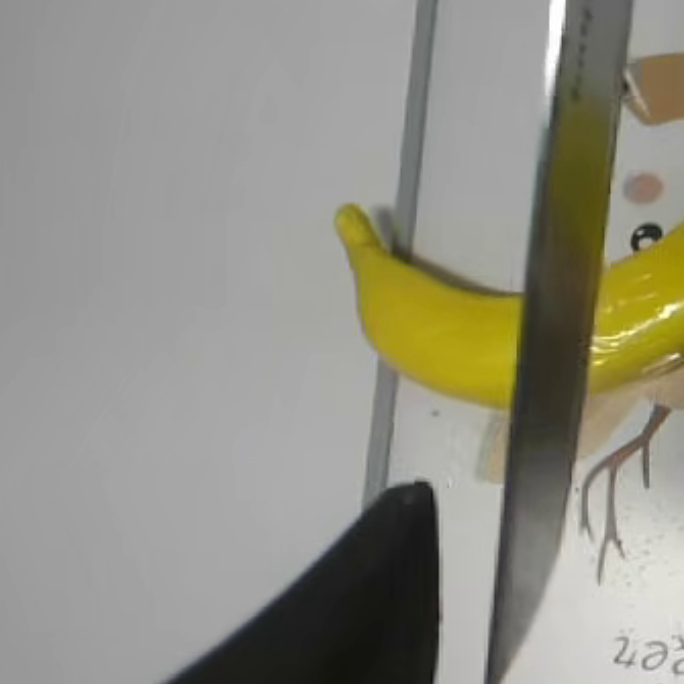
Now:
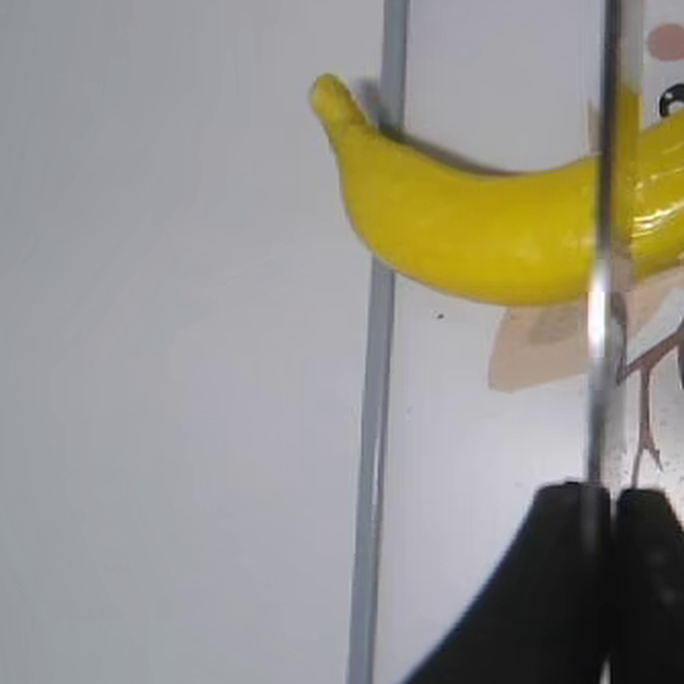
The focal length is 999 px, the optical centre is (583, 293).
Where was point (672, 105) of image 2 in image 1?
[642, 240]
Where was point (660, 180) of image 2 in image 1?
[626, 306]
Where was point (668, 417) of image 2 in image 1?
[631, 512]
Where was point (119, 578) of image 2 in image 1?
[132, 646]
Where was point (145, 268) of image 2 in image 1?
[178, 365]
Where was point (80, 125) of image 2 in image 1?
[131, 238]
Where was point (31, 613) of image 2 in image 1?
[48, 677]
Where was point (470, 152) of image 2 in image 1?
[469, 274]
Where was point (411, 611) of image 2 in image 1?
hidden
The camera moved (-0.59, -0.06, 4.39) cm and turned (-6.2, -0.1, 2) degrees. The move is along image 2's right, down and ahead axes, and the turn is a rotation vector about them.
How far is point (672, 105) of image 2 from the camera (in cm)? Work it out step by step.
Same point in image 1: (642, 240)
Lens distortion: small
Without the rotation = (642, 240) rotated by (6.2, 0.1, -2) degrees = (641, 128)
Disparity in x = 641 - 672 = -31 px
Pixels from centre = 641 - 583 = 58 px
Depth = (focal length * move right - pixels from centre * move ahead) / disparity = (999 * (-0.59) - 58 * 4.39) / (-31) = (-589.41 - 254.62) / (-31) = -844.03 / (-31) = 27.2 cm
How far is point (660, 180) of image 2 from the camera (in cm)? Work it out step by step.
Same point in image 1: (626, 306)
Lens distortion: small
Without the rotation = (626, 306) rotated by (6.2, 0.1, -2) degrees = (626, 196)
Disparity in x = 626 - 660 = -34 px
Pixels from centre = 626 - 583 = 43 px
Depth = (focal length * move right - pixels from centre * move ahead) / disparity = (999 * (-0.59) - 43 * 4.39) / (-34) = (-589.41 - 188.77) / (-34) = -778.18 / (-34) = 22.9 cm
